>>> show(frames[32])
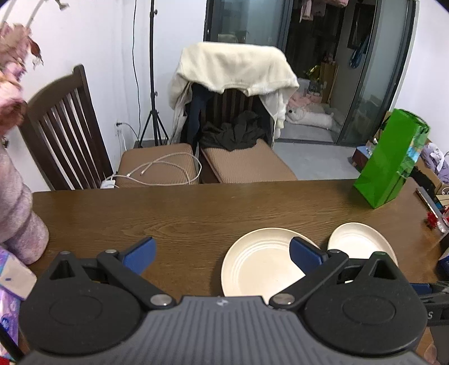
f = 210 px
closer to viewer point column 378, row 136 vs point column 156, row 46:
Point column 156, row 46.
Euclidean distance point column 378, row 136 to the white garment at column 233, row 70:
224 centimetres.
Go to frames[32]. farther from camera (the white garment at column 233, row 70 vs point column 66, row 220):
The white garment at column 233, row 70.
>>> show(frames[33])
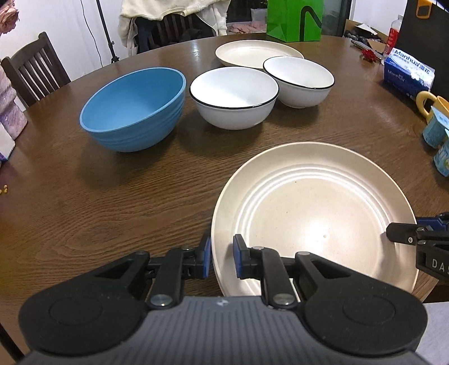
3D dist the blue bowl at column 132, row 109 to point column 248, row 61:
29 centimetres.
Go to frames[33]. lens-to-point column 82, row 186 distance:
25 centimetres.
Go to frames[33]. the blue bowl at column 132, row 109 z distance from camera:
30 centimetres.
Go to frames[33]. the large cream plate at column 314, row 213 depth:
19 centimetres.
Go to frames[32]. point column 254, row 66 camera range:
96 centimetres.
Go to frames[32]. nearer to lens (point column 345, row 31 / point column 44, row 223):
Point column 44, row 223.
